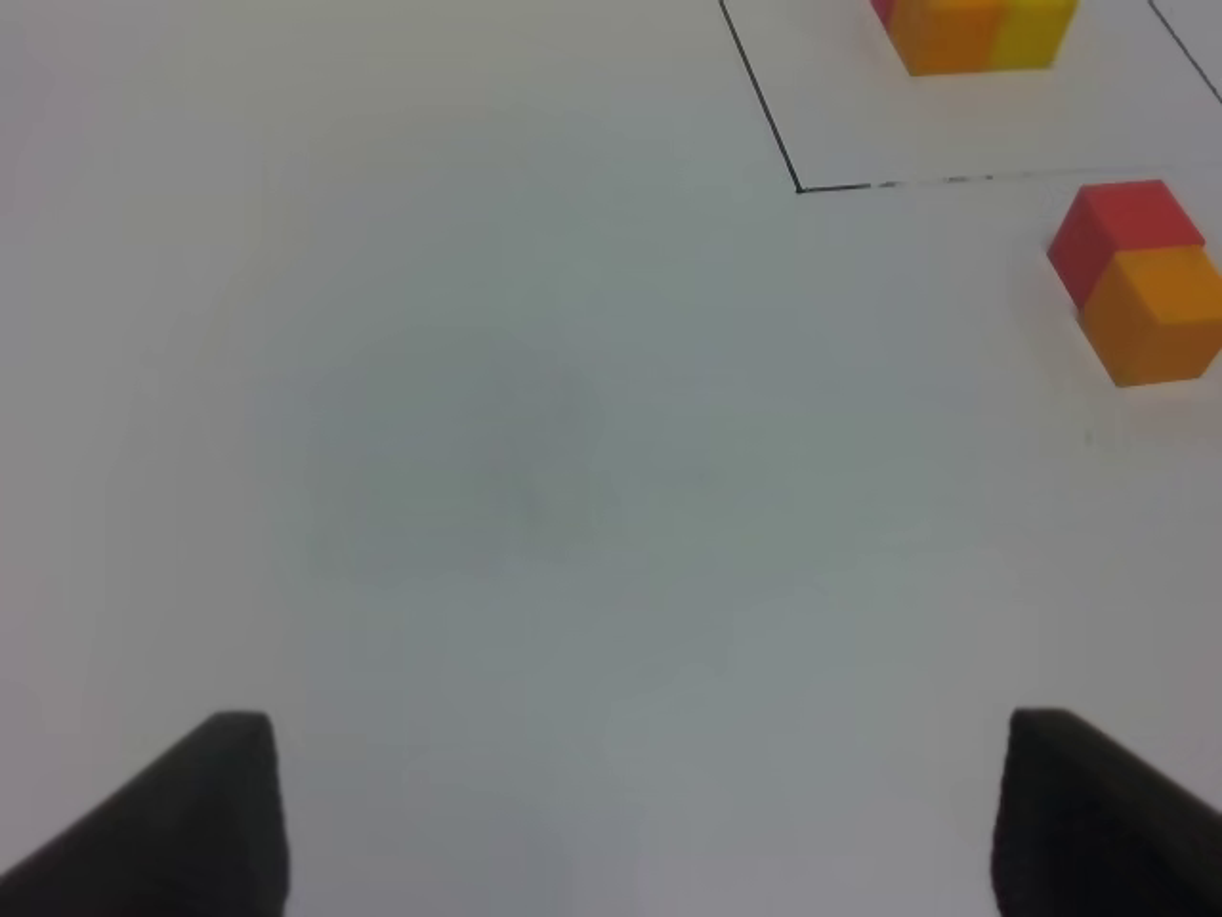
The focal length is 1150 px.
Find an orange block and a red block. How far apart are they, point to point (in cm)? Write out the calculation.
Orange block: at (1152, 316), depth ≈ 45.2 cm
Red block: at (1131, 214), depth ≈ 48.6 cm
Difference across the image ≈ 4.7 cm
Depth difference = 48.6 - 45.2 = 3.4 cm
Straight-line distance = √(difference across the image² + depth difference²) = √(4.7² + 3.4²) = 5.8 cm
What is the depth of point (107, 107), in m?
0.547
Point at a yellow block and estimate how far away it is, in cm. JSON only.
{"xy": [1033, 29], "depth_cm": 58.8}
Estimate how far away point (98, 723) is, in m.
0.367
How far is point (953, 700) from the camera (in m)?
0.391
